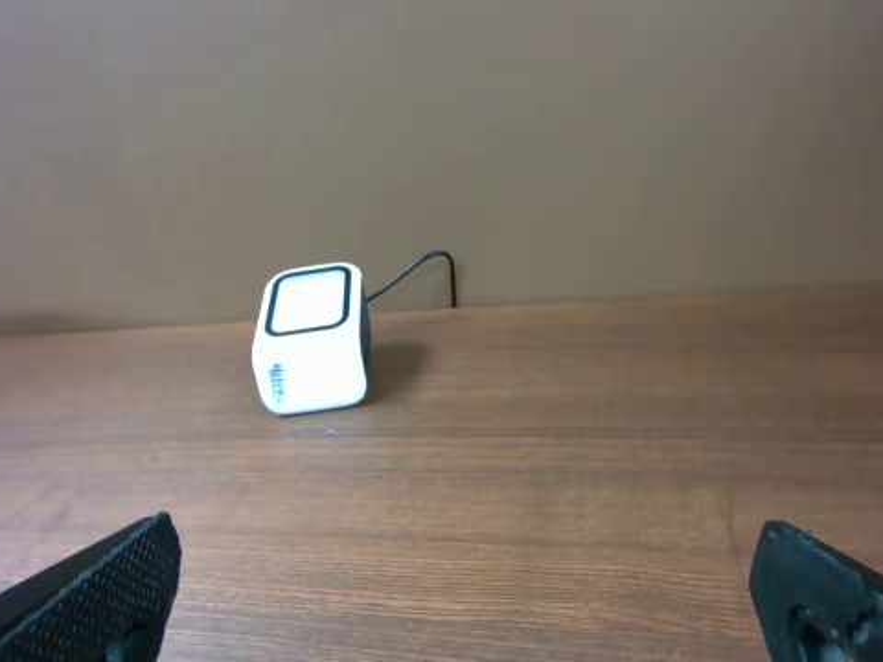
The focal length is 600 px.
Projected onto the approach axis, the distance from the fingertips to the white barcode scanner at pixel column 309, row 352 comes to 352 mm.
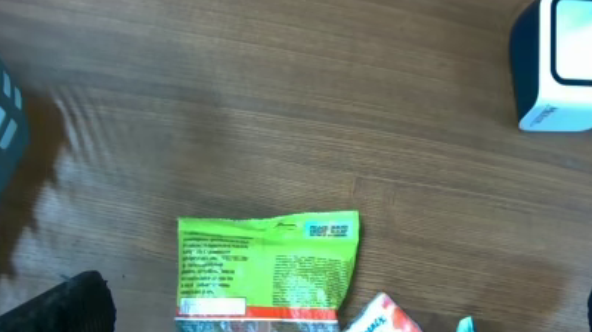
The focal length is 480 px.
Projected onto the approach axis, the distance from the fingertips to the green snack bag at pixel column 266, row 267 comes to 209 mm.
